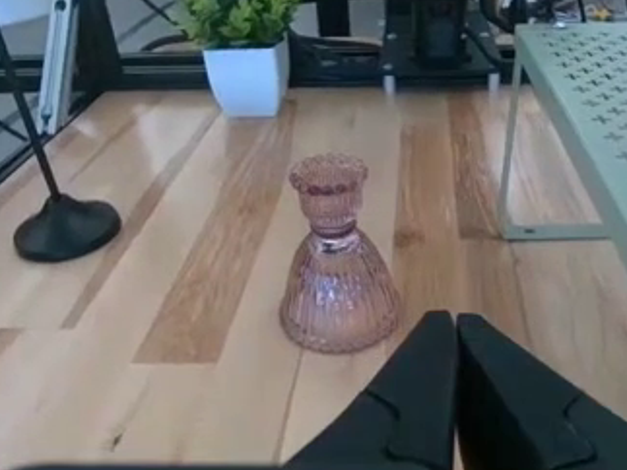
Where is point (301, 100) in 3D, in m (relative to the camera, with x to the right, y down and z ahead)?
(-0.010, -0.134, 0.634)

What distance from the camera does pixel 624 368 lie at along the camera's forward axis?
11.81 inches

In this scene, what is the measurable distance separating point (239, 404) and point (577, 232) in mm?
240

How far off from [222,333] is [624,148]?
0.757 feet

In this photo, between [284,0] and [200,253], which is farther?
[284,0]

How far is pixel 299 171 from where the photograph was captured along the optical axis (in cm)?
31.6

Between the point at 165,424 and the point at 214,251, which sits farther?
the point at 214,251

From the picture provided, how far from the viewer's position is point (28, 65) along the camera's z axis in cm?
71.0

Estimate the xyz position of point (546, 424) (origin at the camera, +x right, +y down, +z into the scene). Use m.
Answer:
(0.025, 0.020, 0.064)

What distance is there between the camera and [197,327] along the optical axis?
361 mm

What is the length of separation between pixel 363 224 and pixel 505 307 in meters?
0.124

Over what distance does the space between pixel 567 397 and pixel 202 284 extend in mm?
337

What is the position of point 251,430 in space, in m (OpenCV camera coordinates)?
(-0.027, 0.090, 0.297)

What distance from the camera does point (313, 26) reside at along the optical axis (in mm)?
922

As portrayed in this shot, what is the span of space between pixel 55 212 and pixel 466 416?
407 millimetres

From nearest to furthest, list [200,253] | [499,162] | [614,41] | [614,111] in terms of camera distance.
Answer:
[614,111], [614,41], [200,253], [499,162]

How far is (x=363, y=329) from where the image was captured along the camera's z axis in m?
0.332

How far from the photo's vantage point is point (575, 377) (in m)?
0.299

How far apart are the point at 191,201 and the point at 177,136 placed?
0.124m

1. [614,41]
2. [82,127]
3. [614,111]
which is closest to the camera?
[614,111]

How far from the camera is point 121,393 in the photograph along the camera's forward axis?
1.069 ft

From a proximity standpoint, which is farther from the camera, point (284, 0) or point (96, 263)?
point (284, 0)

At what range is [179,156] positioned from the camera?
54.8 centimetres
